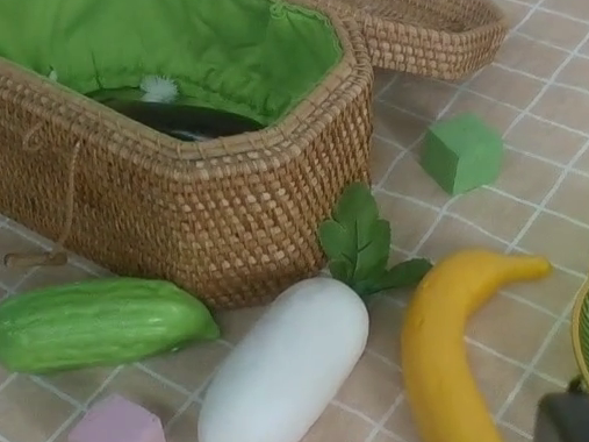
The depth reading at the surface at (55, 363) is 58.9 centimeters.
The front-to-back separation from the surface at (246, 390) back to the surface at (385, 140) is 21.1 centimeters.
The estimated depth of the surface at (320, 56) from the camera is 61.4 centimeters.
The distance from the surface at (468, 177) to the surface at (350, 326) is 17.0 centimeters.
